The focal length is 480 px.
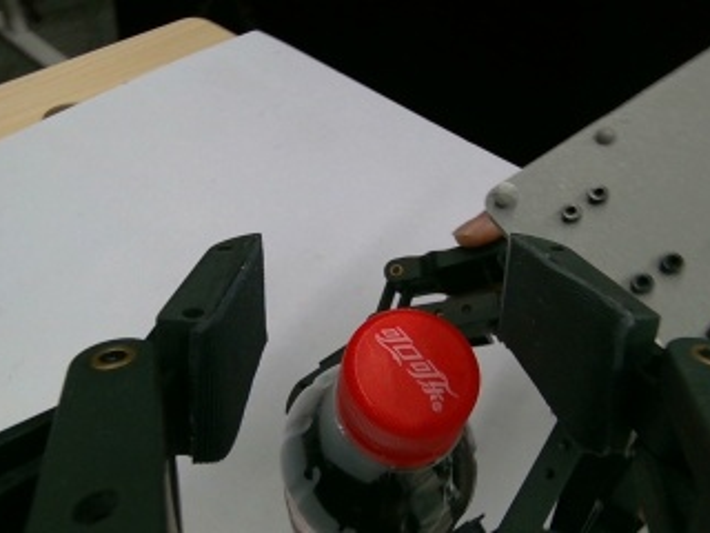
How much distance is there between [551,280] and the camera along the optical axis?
91 millimetres

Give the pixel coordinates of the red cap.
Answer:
(411,385)

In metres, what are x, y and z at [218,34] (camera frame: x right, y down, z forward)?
(-0.167, -0.285, 0.587)

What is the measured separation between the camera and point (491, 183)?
0.483 meters

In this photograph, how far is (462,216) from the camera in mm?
445

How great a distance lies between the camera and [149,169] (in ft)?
1.309

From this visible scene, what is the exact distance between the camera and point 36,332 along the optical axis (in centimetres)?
29.7

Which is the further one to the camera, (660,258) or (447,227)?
(447,227)

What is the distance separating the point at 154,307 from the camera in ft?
1.063

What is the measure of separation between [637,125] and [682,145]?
13mm

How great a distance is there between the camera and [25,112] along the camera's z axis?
1.434 feet

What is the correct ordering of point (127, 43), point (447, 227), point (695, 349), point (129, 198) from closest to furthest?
1. point (695, 349)
2. point (129, 198)
3. point (447, 227)
4. point (127, 43)

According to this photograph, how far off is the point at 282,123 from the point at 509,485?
0.368 meters

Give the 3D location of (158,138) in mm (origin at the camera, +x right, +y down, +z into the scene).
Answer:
(-174, -113, 424)

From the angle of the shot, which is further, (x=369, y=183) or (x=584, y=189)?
(x=369, y=183)

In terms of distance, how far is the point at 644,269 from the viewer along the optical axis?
0.436 ft

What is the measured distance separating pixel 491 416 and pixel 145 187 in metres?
0.316

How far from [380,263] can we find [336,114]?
0.194 meters
